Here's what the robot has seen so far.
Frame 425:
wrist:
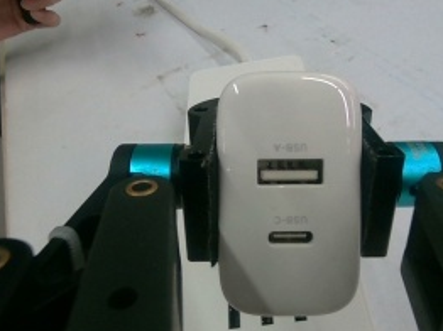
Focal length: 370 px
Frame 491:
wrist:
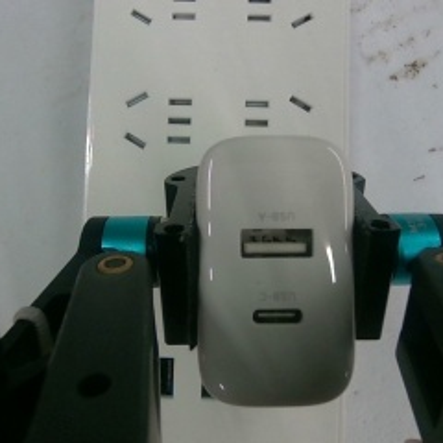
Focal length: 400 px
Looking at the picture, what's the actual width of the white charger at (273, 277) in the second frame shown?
~0.032 meters
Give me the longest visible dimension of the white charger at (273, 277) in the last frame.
~0.057 meters
